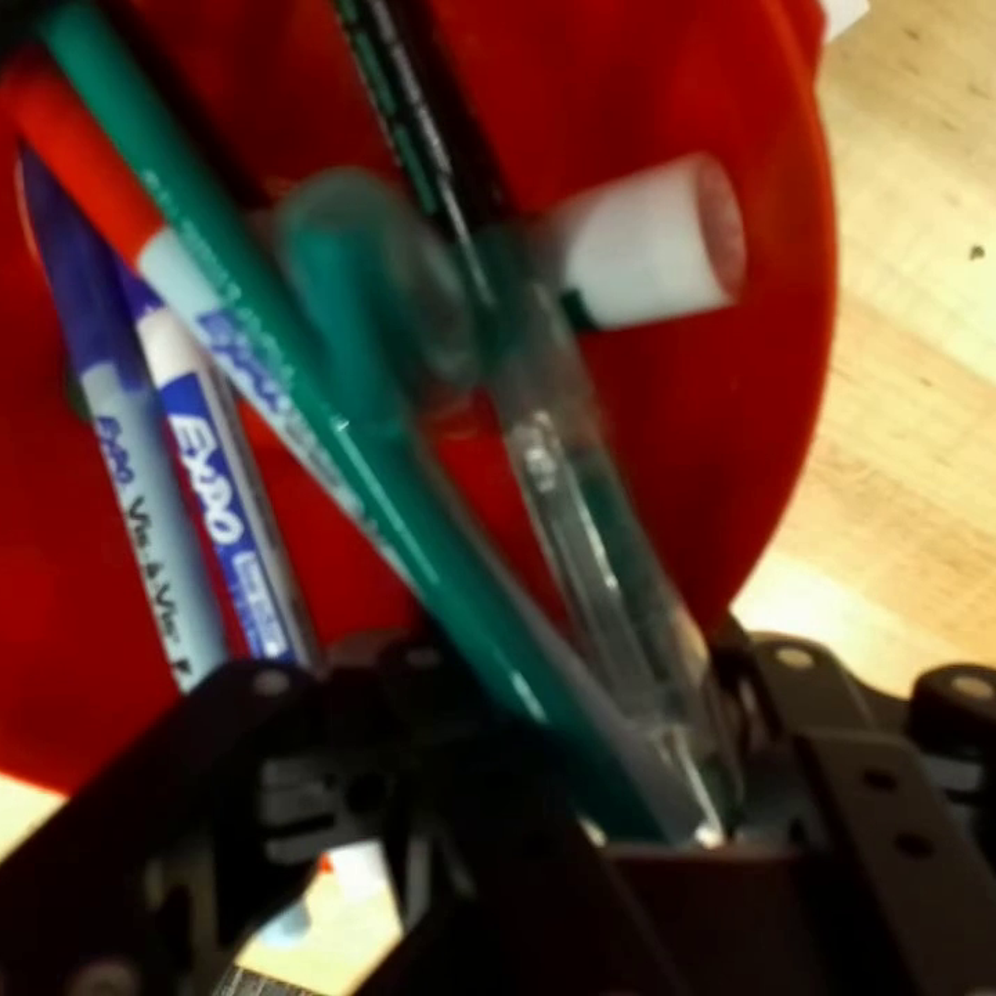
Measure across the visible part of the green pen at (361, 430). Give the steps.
Actual size ~ 1.0 cm
Edge pixels: (328, 453), (405, 401)
Size in the image = sqrt((405 - 328)**2 + (453 - 401)**2) = 93 px
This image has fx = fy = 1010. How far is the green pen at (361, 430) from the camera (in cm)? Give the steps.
Distance = focal length * actual size / size in the image = 1010 * 1.0 / 93 = 10.9 cm
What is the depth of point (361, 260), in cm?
11.0
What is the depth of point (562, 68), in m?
0.153
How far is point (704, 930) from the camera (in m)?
0.085
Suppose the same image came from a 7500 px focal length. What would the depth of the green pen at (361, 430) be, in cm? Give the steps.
Distance = focal length * actual size / size in the image = 7500 * 1.0 / 93 = 80.6 cm
